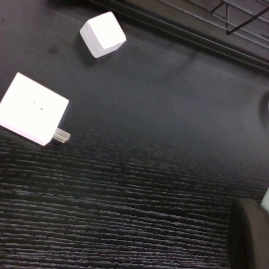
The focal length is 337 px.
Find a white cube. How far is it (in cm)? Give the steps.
Position in the image: (102, 34)
Opposite edges: (85, 44), (119, 25)
Size in pixels = √((119 − 85)² + (44 − 25)²) = 39 px
True size ≈ 4.5 cm
Distance = focal length × true size ÷ size in pixels = 337 × 4.5 ÷ 39 = 38.9 cm
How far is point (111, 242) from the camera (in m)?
0.35
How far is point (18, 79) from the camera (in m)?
0.32
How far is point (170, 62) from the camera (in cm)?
44.8
